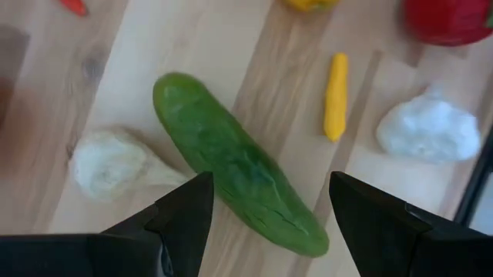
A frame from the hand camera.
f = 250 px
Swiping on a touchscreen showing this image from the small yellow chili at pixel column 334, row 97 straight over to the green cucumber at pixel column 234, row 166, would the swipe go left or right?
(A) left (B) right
A
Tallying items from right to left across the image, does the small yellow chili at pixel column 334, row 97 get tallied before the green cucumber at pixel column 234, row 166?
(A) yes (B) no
A
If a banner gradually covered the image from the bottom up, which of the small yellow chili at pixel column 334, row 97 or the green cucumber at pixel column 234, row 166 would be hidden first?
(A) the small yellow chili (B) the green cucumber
B
